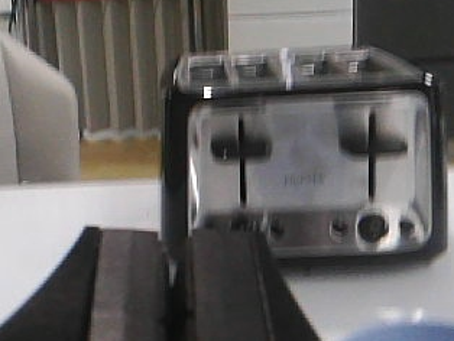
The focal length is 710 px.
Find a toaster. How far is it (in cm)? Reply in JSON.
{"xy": [310, 148], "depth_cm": 63.0}
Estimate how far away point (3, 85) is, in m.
1.685
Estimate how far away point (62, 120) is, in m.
1.722
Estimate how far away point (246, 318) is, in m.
0.091
